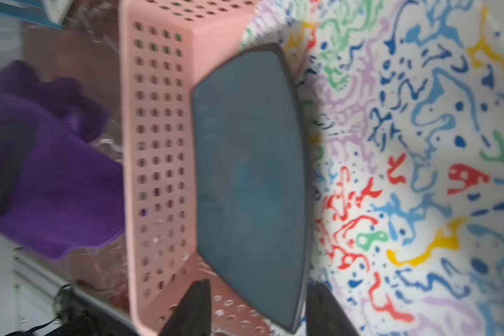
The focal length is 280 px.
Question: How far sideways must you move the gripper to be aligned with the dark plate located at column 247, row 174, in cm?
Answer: left by 1.0

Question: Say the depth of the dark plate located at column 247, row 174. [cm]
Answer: 22.9

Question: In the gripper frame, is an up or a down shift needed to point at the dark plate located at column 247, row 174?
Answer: down

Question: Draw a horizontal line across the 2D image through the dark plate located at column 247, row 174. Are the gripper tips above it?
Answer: no

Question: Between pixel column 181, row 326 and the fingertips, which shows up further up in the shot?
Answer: the fingertips

